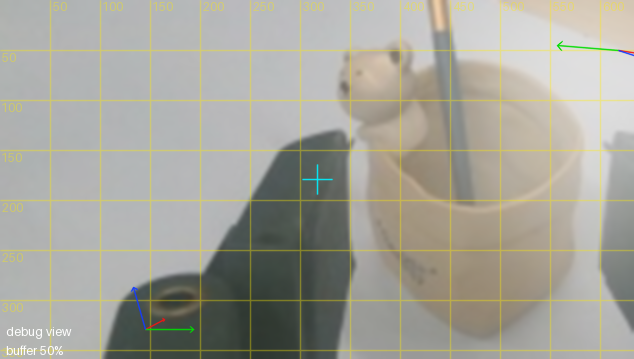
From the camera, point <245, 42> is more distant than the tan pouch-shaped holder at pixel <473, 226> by 0.221 m.
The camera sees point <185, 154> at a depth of 0.368 m.
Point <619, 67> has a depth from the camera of 0.348 m.
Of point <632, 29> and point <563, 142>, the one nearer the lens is point <563, 142>.
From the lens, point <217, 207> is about 0.336 m away.
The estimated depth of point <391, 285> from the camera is 0.285 m.
